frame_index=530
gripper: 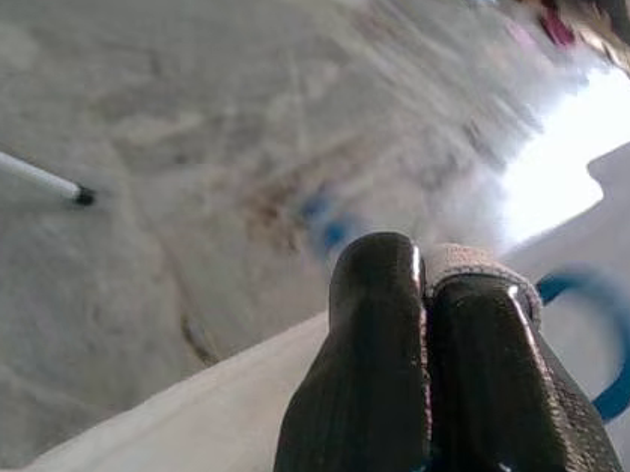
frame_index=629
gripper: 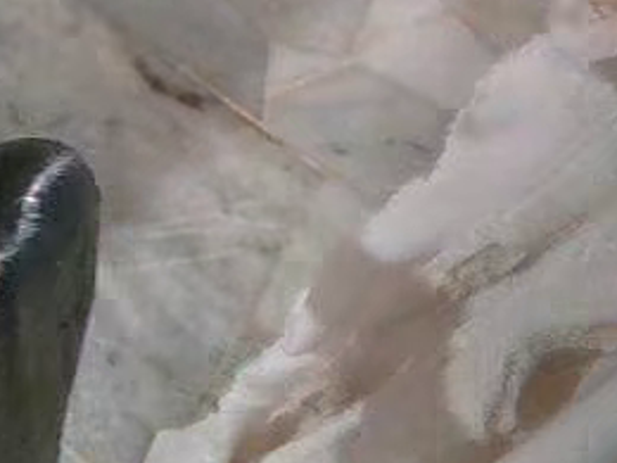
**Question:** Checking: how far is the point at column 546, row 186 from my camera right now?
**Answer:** ~8.6 centimeters

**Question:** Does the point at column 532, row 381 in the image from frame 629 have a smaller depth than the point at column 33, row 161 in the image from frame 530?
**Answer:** yes

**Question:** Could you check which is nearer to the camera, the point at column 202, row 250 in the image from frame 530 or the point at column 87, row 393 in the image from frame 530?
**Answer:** the point at column 87, row 393 in the image from frame 530

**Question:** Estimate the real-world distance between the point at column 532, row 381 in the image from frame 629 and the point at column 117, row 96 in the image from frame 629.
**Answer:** ~81.3 centimeters

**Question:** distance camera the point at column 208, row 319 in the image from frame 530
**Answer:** ~95.8 centimeters

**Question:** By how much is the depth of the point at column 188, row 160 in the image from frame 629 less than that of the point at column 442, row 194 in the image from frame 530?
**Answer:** 58.2 centimeters

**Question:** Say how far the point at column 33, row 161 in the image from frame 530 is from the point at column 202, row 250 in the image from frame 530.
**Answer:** ~29.1 centimeters

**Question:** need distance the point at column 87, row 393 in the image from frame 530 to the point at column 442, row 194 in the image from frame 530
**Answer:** ~89.7 centimeters

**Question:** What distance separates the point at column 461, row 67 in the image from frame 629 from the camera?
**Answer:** ~91.0 centimeters

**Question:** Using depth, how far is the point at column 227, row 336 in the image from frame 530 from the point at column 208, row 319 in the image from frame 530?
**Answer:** ~3.9 centimeters

